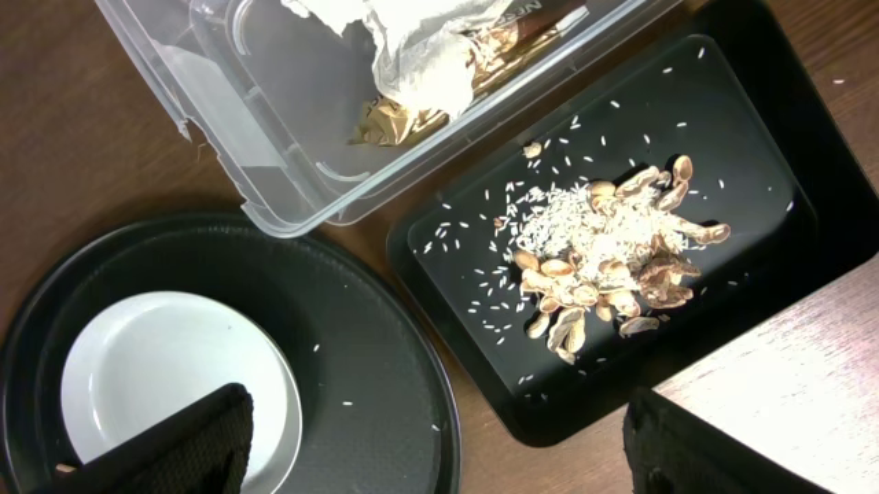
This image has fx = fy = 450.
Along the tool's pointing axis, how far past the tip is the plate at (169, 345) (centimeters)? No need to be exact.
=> About 21 cm, forward only.
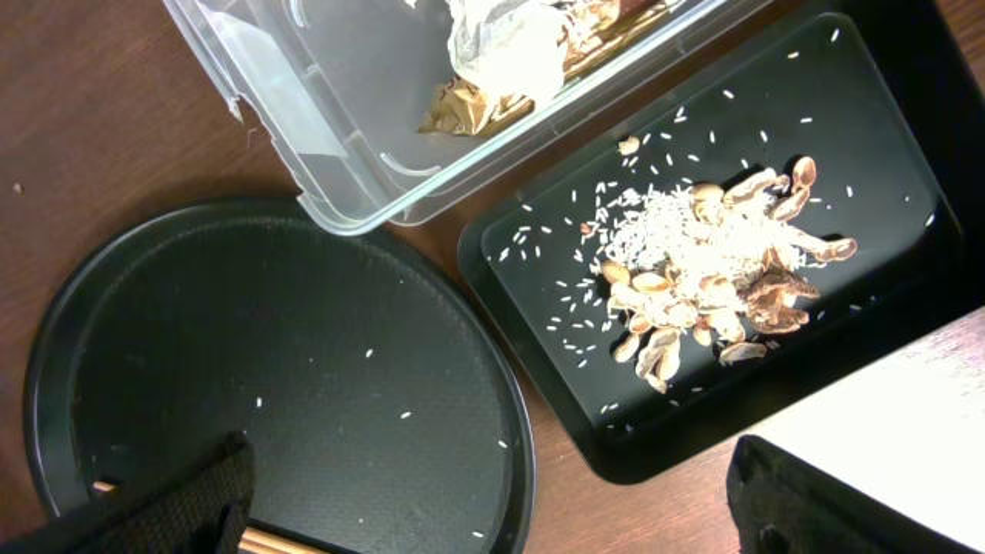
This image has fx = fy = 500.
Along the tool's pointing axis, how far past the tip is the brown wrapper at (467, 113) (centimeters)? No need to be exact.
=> About 22 cm, forward only.
